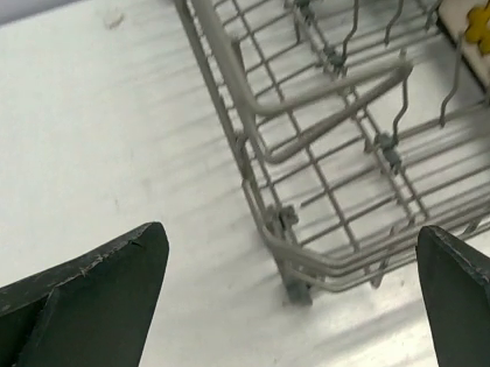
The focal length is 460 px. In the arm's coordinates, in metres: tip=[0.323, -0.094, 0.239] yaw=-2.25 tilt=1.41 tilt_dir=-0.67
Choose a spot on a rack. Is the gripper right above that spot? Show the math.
Rack: at (357, 150)
Going straight down, the gripper lands at: (315, 356)
Error right in the picture ≈ 0.039 m
Error up in the picture ≈ 0.165 m
Picture right, in the arm's axes = (cos(yaw), sin(yaw)) = (cos(-2.25), sin(-2.25)) = (-0.628, -0.778)
Picture up, in the arm's axes = (-sin(yaw), cos(yaw)) = (0.778, -0.628)
Move = error right × picture right + error up × picture up = 0.039 × (-0.628, -0.778) + 0.165 × (0.778, -0.628) = (0.104, -0.134) m
Target = tip + move = (0.323, -0.094) + (0.104, -0.134) = (0.427, -0.228) m
Distance to move = √(0.104² + (-0.134)²) = 0.170 m
Lined up (within 0.02 m)? 0.170 ≥ 0.02, so no
